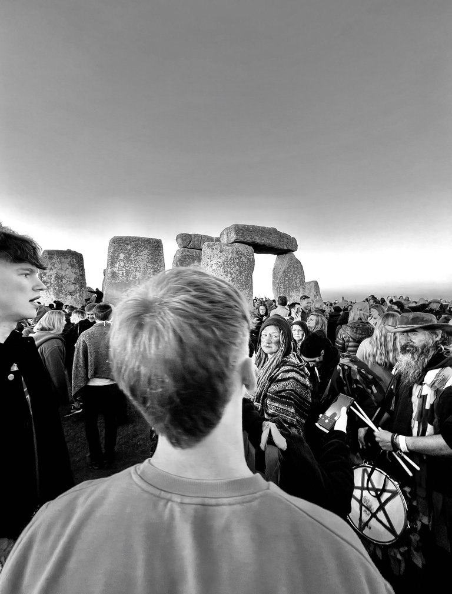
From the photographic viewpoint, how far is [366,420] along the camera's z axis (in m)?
1.66

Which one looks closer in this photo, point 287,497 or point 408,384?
point 287,497

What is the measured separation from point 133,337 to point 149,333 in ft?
0.12

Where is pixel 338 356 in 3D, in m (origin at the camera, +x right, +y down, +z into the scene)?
(0.83, 0.44, 2.24)

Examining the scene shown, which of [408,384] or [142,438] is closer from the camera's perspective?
[408,384]

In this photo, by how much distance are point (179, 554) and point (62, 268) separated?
1067 centimetres

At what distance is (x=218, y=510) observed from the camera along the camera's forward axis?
42cm

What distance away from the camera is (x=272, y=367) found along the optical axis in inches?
68.9

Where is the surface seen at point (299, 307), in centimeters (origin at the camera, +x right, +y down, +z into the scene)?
(127, 19, 521)

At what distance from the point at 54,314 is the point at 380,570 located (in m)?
3.04

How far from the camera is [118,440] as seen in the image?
322 centimetres

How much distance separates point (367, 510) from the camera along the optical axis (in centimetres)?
151

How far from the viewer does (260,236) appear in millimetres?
10156

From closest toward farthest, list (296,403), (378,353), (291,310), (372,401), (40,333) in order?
(296,403)
(372,401)
(378,353)
(40,333)
(291,310)

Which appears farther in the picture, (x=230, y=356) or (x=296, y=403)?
(x=296, y=403)

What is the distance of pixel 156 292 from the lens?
539mm

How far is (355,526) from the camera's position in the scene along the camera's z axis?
4.98ft

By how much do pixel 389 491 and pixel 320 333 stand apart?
1.35 meters

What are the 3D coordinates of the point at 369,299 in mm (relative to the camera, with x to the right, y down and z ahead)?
(5345, 99, 11289)

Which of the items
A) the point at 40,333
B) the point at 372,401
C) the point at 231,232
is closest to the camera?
the point at 372,401

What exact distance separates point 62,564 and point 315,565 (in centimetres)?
33

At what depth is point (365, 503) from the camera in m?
1.52

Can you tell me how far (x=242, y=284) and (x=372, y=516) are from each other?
807 cm
